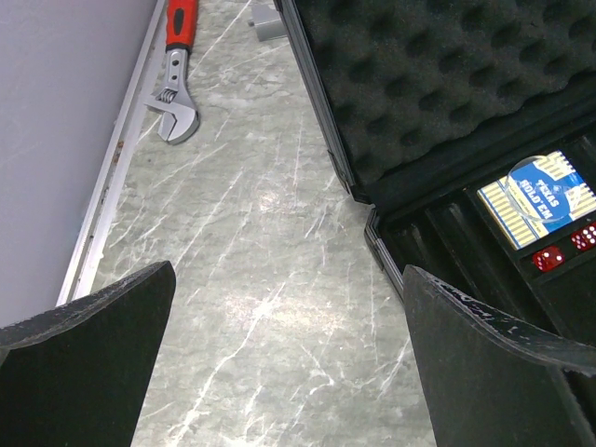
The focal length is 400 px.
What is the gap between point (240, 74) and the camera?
18.80 inches

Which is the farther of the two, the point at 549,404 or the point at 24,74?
the point at 24,74

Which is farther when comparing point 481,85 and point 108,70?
point 108,70

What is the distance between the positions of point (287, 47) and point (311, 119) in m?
0.10

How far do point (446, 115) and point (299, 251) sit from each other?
0.19 metres

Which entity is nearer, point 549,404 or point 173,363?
point 549,404

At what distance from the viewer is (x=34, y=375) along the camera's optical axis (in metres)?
0.07

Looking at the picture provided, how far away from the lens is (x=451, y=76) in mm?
333

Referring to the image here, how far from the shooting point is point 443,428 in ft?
0.35

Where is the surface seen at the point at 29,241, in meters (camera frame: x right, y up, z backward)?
(-0.274, -0.019, -0.410)

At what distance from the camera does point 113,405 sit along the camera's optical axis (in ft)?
0.34

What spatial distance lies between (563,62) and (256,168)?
0.31 metres

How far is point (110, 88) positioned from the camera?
0.49 metres

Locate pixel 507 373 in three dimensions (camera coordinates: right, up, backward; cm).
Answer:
(3.9, -2.8, -7.4)

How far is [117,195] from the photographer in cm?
45.3

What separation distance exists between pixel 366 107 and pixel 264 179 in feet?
0.49

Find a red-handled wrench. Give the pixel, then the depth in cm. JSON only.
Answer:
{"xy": [179, 70], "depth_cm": 47.4}

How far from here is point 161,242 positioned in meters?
0.43
